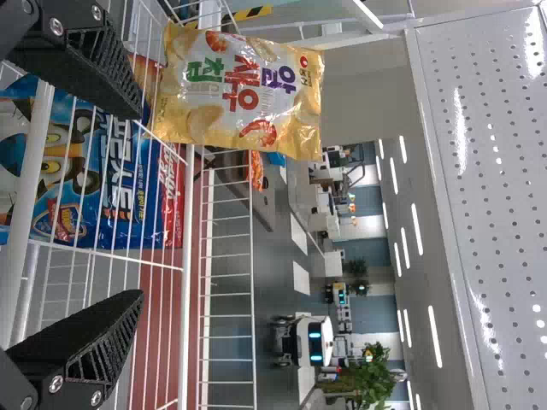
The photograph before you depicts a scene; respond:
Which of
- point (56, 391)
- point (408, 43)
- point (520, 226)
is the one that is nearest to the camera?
point (56, 391)

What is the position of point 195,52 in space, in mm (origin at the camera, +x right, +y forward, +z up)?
(-113, 460, 207)

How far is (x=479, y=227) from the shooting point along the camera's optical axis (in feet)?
1.308

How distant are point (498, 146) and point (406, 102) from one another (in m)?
1.802

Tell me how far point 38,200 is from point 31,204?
182 millimetres

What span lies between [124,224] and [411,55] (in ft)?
1.508

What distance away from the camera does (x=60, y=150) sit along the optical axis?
16.49 inches

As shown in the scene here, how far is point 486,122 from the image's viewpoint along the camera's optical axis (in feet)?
1.412

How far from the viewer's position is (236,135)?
0.456 m

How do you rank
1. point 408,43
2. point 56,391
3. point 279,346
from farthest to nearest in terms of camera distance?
point 279,346 > point 408,43 > point 56,391

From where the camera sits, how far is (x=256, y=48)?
0.474 meters

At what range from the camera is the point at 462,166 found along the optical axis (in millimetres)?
422

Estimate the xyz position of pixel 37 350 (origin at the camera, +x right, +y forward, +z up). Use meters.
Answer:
(-0.072, 0.100, -0.044)

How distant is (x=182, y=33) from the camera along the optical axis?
464 mm

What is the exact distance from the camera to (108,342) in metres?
0.118

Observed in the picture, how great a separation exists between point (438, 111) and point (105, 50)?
43.6cm

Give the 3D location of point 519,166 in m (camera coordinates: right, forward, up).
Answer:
(0.295, 0.407, 0.044)

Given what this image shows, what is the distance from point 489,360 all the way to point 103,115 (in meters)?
0.543

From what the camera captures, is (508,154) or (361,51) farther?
(361,51)

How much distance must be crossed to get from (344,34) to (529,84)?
25.9cm

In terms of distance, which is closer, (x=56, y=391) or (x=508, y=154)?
(x=56, y=391)

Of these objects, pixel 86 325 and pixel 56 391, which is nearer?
pixel 56 391

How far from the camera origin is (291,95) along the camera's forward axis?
0.475 metres
